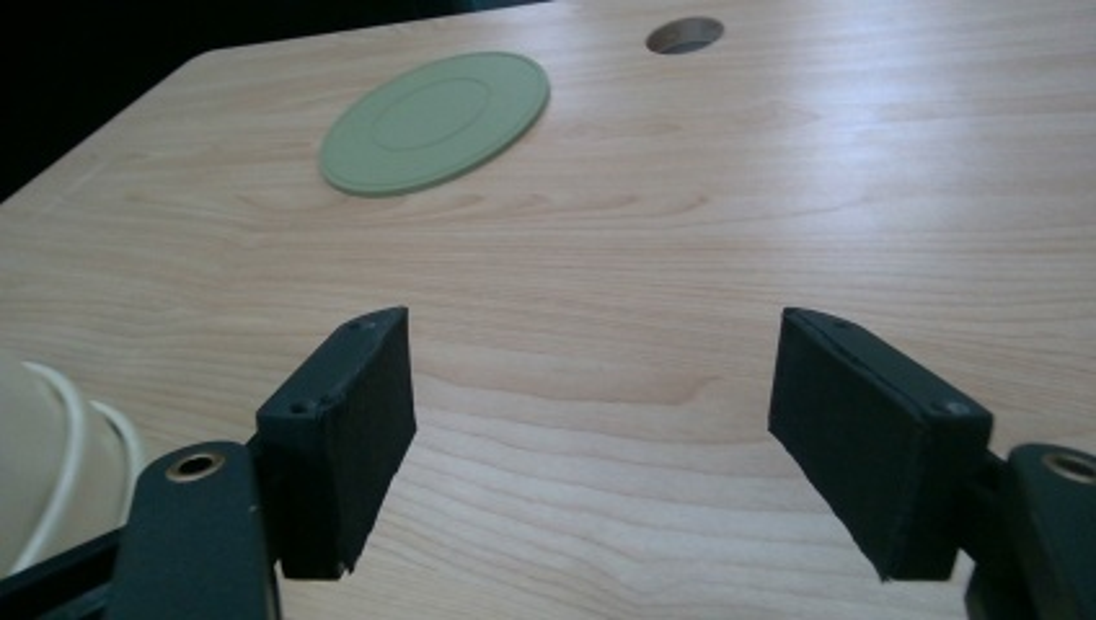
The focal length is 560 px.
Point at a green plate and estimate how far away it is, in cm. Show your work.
Location: (451, 112)
Edge pixels: (320, 169), (546, 78)
Size in pixels = √((546 - 320)² + (169 - 78)²) = 244 px
Actual size ≈ 15.7 cm
Depth = focal length · actual size / size in pixels = 560 · 15.7 / 244 = 36.0 cm
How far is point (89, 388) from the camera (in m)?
0.285
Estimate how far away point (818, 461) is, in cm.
8.3
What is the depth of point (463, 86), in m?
0.385
